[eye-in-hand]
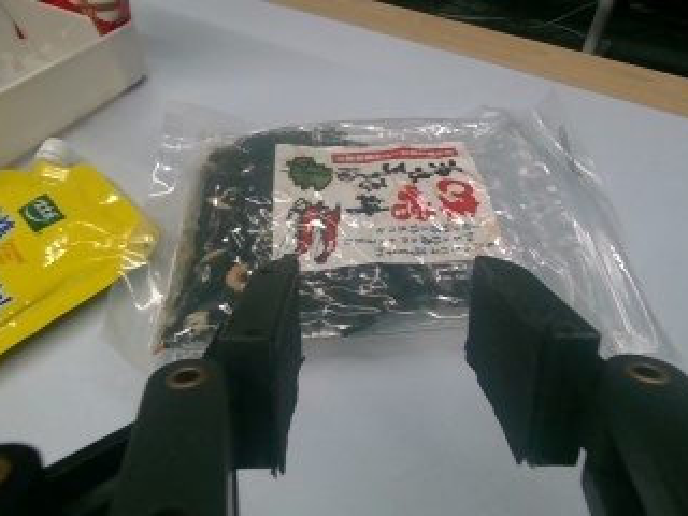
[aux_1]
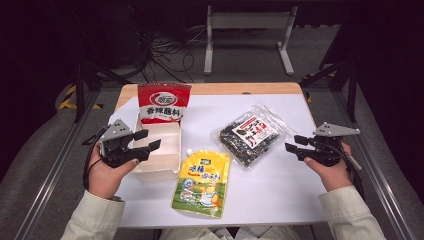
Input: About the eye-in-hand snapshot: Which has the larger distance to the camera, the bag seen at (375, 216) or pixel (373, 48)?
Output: pixel (373, 48)
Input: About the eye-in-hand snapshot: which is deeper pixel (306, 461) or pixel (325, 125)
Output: pixel (325, 125)
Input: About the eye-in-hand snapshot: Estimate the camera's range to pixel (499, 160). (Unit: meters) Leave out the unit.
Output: 0.284
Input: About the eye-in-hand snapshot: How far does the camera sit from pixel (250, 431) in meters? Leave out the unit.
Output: 0.074
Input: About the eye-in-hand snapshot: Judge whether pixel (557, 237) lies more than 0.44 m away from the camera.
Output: No
